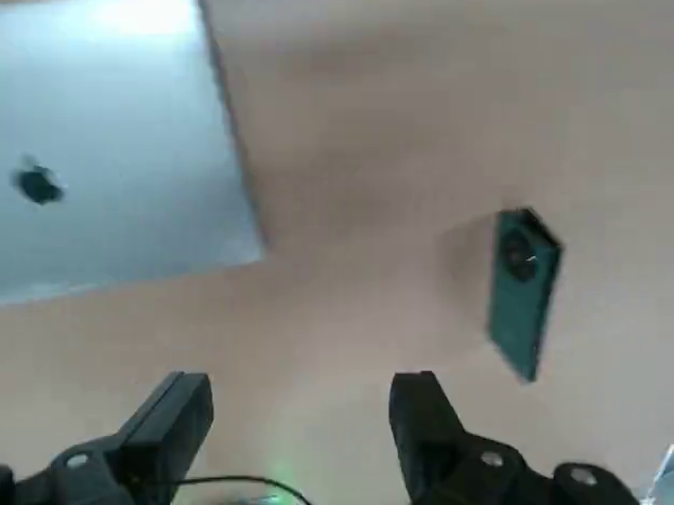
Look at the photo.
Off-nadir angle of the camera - 32°
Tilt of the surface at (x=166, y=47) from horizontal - 1°
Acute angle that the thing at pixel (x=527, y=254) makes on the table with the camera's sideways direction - 84°
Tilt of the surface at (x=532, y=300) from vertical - 12°
